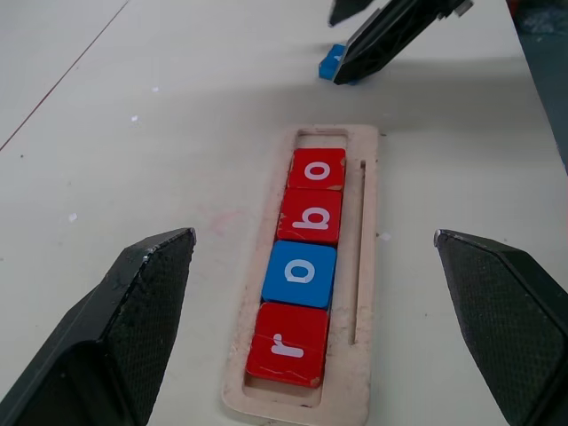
Which of point 337,100 or point 230,286 is the shorter distance from the camera?
point 230,286

Compute the depth of point 450,259 in camera coordinates. Give it in mm.
95mm

Looking at this photo, is point 159,305 or point 101,207 farther from where the picture was taken?
point 101,207

Estimate how far from the lens point 287,129 is. Give it in mm.
232mm

From where this photo was taken, how far away is point 510,303? Give it in mm.
70mm

If I drew a straight line from point 450,259 to point 101,207, how long would it be? Give it in mm.
194mm

